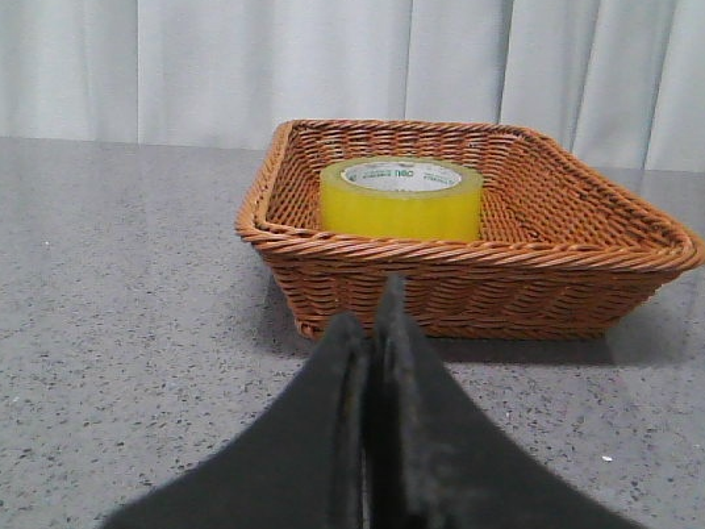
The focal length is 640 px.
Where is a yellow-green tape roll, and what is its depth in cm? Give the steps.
Position in the image: (382, 196)
Opposite edges: (319, 193), (480, 201)
Size in the image = √((480 − 319)² + (201 − 193)²) = 161 px
True size ≈ 10.4 cm
Distance = focal length × true size ÷ size in the image = 640 × 10.4 ÷ 161 = 41.3 cm
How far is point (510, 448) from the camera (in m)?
0.075
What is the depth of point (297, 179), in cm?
52.3
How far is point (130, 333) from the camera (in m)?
0.343
